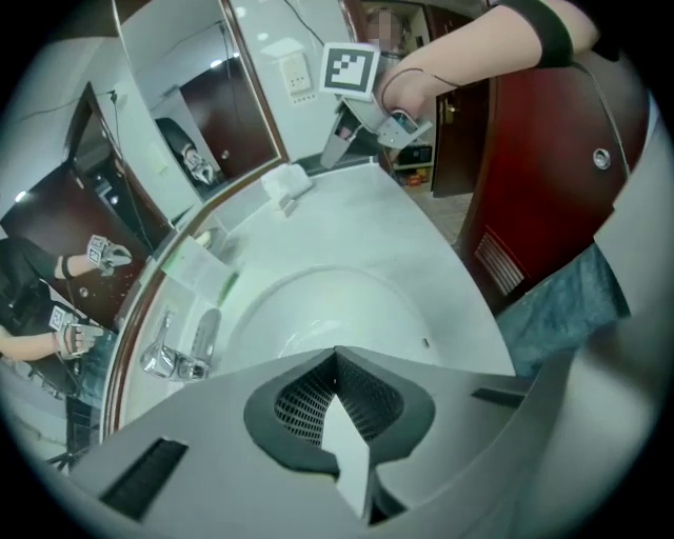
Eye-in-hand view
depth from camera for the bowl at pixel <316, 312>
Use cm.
35.5cm
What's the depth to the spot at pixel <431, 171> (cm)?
152.5cm
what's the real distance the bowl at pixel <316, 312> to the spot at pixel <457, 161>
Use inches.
82.0in
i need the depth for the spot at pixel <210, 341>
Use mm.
245mm
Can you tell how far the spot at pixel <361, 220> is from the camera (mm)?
373mm
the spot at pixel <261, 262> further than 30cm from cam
Yes
